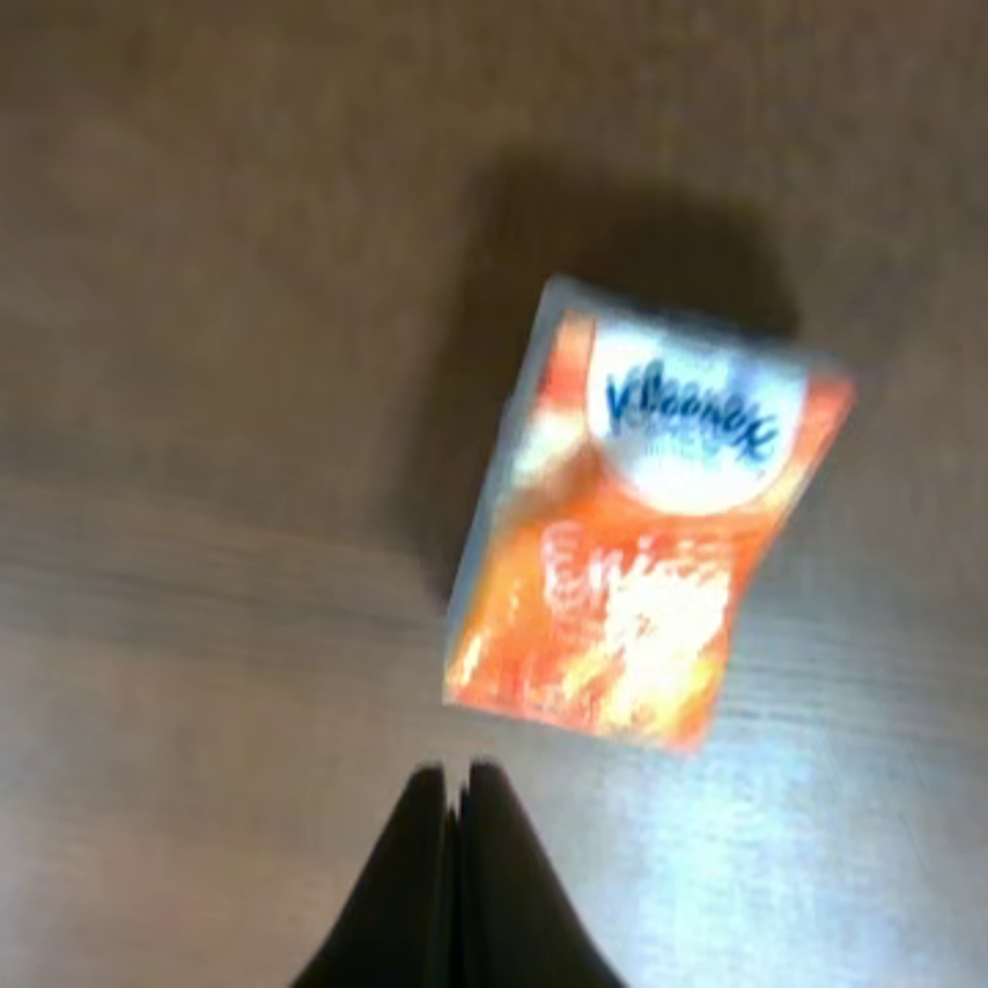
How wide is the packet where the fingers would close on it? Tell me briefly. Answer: It's about 47 mm across.
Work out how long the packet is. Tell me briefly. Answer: Around 75 mm long.
